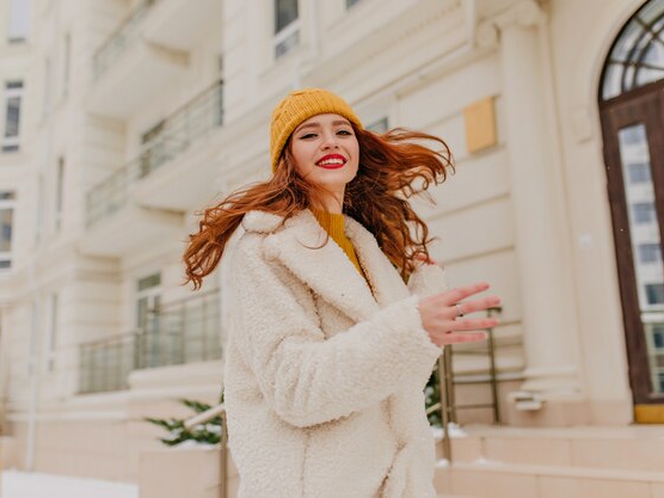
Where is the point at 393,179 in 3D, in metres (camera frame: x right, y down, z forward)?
(0.15, -0.17, 1.62)

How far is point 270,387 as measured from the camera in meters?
1.16

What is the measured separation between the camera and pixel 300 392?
1.11m

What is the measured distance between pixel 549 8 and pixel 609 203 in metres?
1.71

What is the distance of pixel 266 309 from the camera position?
121 cm

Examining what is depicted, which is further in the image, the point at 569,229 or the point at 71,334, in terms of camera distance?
the point at 71,334

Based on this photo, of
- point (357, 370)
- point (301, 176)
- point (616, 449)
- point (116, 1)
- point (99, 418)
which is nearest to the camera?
point (357, 370)

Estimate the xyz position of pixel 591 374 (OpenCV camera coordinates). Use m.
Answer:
(1.90, 0.92, 4.91)

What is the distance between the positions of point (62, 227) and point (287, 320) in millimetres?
13331

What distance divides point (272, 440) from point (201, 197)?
10.0 m

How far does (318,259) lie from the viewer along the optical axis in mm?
1268

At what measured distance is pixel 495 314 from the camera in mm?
5509

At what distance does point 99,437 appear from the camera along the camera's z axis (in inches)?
412

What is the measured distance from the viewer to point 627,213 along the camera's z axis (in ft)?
16.3

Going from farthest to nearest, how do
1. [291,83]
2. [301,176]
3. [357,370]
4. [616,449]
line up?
[291,83] → [616,449] → [301,176] → [357,370]

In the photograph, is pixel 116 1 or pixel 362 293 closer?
pixel 362 293

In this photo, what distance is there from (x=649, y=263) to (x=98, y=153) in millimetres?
10962

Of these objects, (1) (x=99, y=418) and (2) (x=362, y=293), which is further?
(1) (x=99, y=418)

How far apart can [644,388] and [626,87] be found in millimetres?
2247

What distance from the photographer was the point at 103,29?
13532 mm

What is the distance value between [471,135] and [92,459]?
26.4 feet

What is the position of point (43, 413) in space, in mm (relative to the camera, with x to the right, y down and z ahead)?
(-5400, 3086, 12557)

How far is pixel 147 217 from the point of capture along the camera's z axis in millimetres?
11107
